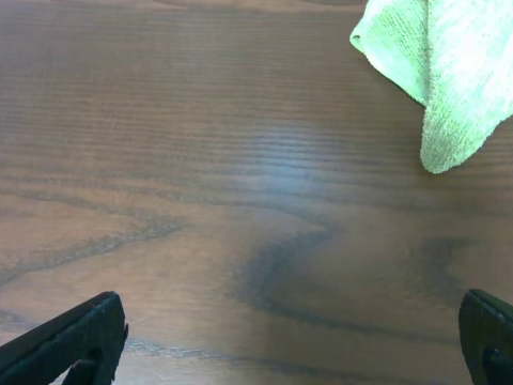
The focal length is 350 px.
Must the end effector translate rightward to align with the green cloth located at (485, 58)? True or false?
True.
Looking at the wrist camera feed, what's the up/down separation between the green cloth and the gripper's pointing line?
5.9 cm up.
Still short of the green cloth after the jaws advance 6.3 cm straight ahead? True or false?
True.
